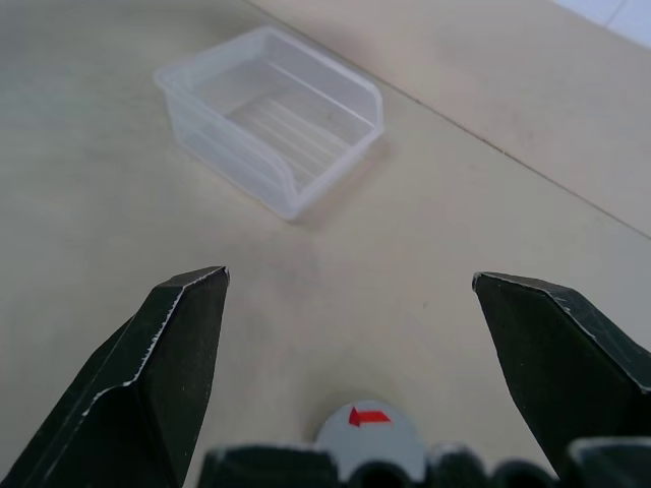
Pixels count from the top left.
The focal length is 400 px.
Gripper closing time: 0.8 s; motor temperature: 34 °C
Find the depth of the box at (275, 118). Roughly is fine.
28 cm.
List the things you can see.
Clear plastic container, two dark gripper fingers, whitish rounded object with a red mark, pale surface
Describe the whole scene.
An empty clear plastic container sits on a pale, plain surface with a thin dark line running across it. Two dark gripper fingers reach in from the left and right. At the bottom edge there is a rounded whitish object with a red mark on it, partly hidden by dark parts in front.
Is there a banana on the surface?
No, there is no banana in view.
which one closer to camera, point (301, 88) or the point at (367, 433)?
Going with the point at (367, 433).
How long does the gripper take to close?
The gripper takes 0.8 s to close.
